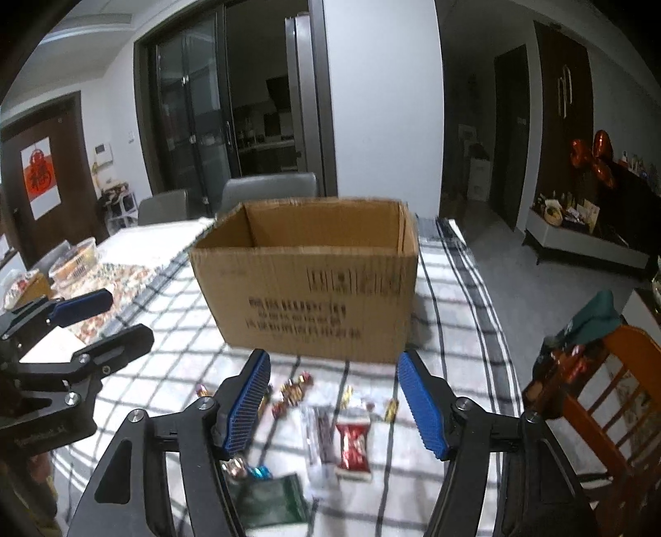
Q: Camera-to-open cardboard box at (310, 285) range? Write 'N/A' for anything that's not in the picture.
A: The camera is 23.0 cm from the open cardboard box at (310, 285).
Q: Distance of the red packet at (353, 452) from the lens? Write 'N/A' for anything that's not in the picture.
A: Depth: 19.2 cm.
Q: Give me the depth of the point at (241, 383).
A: It's roughly 8.5 cm from the lens.
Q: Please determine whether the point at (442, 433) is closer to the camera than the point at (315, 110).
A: yes
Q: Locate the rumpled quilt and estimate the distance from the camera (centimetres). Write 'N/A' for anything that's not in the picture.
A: N/A
